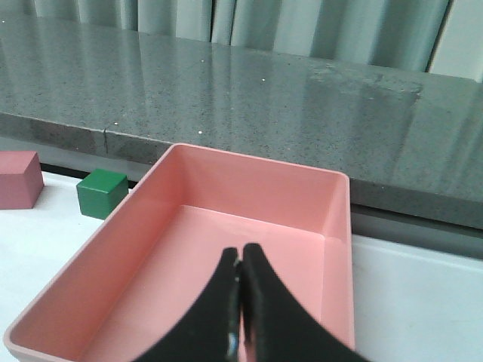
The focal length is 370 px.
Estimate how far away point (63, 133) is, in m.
0.552
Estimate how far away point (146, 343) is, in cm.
36.0
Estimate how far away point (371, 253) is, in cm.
50.8
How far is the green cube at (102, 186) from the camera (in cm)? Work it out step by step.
Actual span ~ 6.7 cm
Endpoints: (95, 217), (106, 170)
Span in the image = sqrt((106 - 95)**2 + (217 - 170)**2) = 48 px
Depth = focal length * actual span / span in the image = 370 * 6.7 / 48 = 51.6 cm
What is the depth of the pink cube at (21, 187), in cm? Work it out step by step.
Actual span ~ 8.1 cm
Endpoints: (21, 151), (21, 208)
Span in the image = 208 - 151 = 57 px
Depth = focal length * actual span / span in the image = 370 * 8.1 / 57 = 52.6 cm
